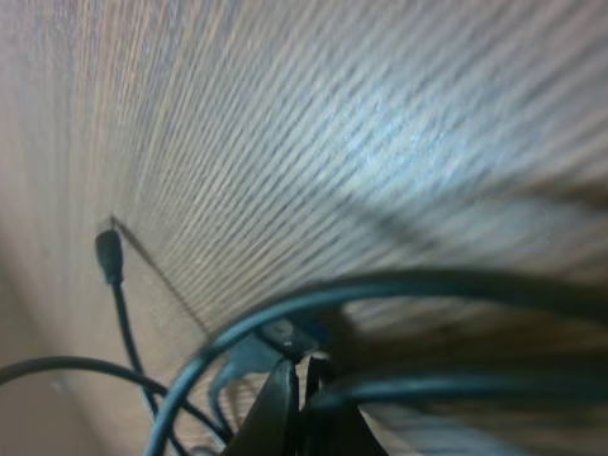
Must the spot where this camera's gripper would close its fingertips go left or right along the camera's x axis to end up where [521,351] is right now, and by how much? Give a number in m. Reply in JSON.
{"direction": "right", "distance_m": 0.032}

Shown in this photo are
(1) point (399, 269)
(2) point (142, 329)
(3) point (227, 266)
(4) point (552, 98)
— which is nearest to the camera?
(4) point (552, 98)

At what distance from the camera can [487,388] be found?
6.5 cm

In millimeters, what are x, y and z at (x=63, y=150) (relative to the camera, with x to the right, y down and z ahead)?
(-104, -34, 178)

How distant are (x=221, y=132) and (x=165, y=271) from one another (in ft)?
0.244

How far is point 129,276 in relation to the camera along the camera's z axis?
7.16 inches

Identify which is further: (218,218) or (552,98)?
(218,218)

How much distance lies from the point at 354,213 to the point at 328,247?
1.1cm

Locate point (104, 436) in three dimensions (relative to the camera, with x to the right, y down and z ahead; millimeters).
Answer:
(-249, 261, 512)

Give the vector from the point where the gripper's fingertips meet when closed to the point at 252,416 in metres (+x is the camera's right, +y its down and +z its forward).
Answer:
(-0.009, -0.005, -0.030)

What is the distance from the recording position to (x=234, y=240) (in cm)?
10.7

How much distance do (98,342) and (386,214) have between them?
28.8 centimetres

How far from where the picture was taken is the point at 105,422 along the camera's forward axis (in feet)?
1.480

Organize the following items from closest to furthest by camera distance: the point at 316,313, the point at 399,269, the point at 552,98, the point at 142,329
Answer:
1. the point at 552,98
2. the point at 399,269
3. the point at 316,313
4. the point at 142,329

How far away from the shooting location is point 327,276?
8.6cm

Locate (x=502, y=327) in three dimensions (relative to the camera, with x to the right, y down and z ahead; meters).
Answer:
(0.030, 0.015, 0.061)

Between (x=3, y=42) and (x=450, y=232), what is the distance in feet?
0.699

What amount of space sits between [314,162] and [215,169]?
0.110ft

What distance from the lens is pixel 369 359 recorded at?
0.087 metres

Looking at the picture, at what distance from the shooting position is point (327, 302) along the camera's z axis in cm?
8.8

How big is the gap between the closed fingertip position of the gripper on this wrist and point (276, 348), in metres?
0.012

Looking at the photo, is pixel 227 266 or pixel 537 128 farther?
pixel 227 266

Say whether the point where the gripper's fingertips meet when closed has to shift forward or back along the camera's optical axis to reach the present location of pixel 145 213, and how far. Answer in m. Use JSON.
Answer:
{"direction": "forward", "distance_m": 0.047}

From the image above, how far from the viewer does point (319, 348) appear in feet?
0.312

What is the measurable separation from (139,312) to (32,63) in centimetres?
11.4

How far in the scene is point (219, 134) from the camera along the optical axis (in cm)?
9.4

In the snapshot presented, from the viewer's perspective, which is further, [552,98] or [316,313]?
[316,313]
